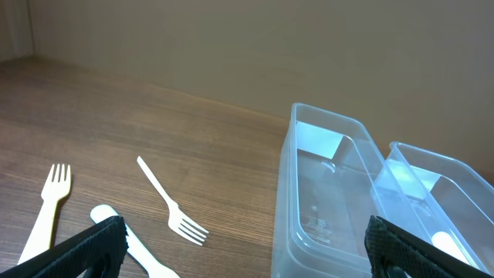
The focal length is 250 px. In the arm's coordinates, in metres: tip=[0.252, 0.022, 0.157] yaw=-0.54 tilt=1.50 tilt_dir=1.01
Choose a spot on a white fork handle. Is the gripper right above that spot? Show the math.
White fork handle: at (38, 242)
Where the gripper would land: below the picture
Gap right in the picture ≈ -0.158 m
Gap up in the picture ≈ 0.085 m
Picture right, in the arm's axes = (cos(yaw), sin(yaw)) = (cos(-0.54), sin(-0.54)) = (0.858, -0.514)
Picture up, in the arm's axes = (-sin(yaw), cos(yaw)) = (0.514, 0.858)
Move = gap right * picture right + gap up * picture up = -0.158 * (0.858, -0.514) + 0.085 * (0.514, 0.858) = (-0.092, 0.154) m
New position = tip + move = (0.252, 0.022) + (-0.092, 0.154) = (0.160, 0.176) m
Length of the move = sqrt((-0.092)^2 + 0.154^2) = 0.179 m
Lined up (within 0.02 m)? 0.179 >= 0.02, so no
